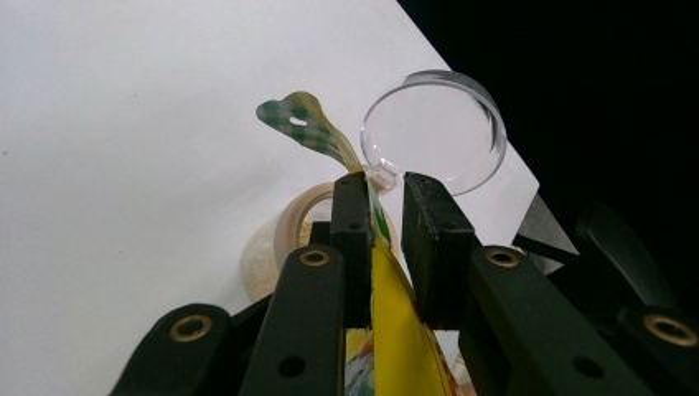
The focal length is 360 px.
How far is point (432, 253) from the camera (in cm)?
8.1
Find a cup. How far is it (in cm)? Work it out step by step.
Position in the image: (432, 131)
Edge pixels: (363, 126), (506, 137)
Span in the image = √((506 − 363)² + (137 − 126)²) = 143 px
Real span ≈ 7.7 cm
Distance from the camera = focal length × real span ÷ span in the image = 360 × 7.7 ÷ 143 = 19.4 cm
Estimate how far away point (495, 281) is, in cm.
6.7
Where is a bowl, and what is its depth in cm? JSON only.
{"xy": [281, 240], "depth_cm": 19.9}
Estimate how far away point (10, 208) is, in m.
0.212
